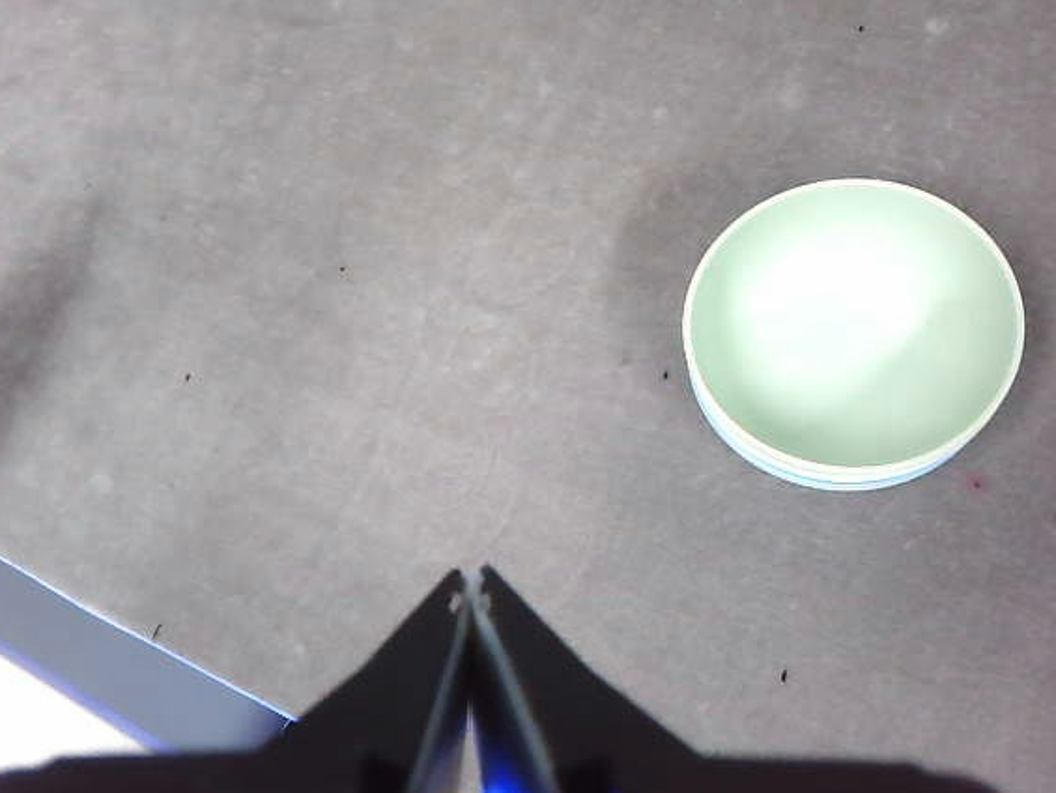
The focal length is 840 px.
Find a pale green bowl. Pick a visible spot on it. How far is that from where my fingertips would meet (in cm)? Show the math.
Where the fingertips would meet: at (472, 590), depth ≈ 13.4 cm
Pale green bowl: at (855, 309), depth ≈ 43.0 cm
Ahead = object depth - fingertip depth = 43.0 - 13.4 = 29.6 cm
Right of the fingertips ≈ 19.4 cm
Down from the fingertips ≈ -8.6 cm
Total distance = √(ahead² + right² + down²) = √(29.6² + 19.4² + (-8.6)²) = 36.4 cm
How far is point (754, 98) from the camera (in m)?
0.50
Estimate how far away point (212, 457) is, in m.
0.52
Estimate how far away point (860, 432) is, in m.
0.40
